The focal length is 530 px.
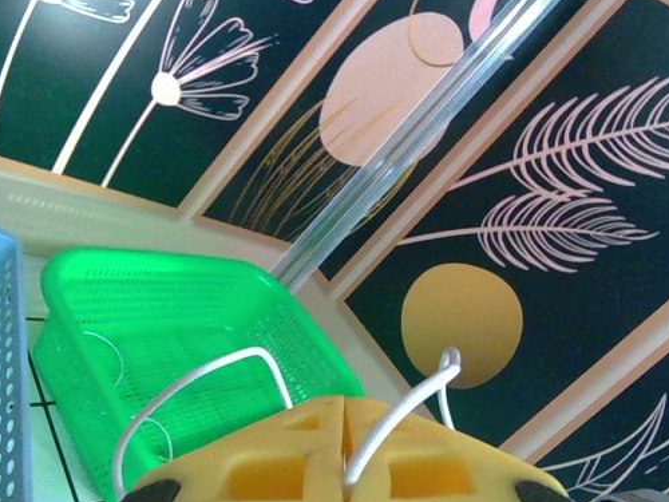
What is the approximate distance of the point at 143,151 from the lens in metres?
0.584

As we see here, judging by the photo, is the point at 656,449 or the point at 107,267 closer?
the point at 107,267

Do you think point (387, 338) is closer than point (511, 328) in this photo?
No

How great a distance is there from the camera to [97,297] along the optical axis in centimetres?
53.4

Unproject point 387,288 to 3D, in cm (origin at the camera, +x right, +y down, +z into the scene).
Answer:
(8.2, 5.8, 83.0)

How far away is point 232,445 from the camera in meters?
0.074

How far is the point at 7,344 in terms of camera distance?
40.0cm

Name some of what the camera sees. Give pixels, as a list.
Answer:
- white cable (403, 412)

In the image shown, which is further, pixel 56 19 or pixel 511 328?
pixel 511 328

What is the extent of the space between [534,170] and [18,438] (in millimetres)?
666

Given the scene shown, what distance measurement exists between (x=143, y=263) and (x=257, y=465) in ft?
1.720

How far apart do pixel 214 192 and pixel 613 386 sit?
1.822 ft

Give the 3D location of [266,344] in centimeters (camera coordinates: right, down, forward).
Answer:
(-9.5, 13.0, 74.4)

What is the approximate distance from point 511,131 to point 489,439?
0.430 m

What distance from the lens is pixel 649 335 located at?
635 millimetres

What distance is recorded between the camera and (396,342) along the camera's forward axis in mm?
808

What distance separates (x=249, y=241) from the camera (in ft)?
2.671

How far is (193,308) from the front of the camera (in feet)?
2.229
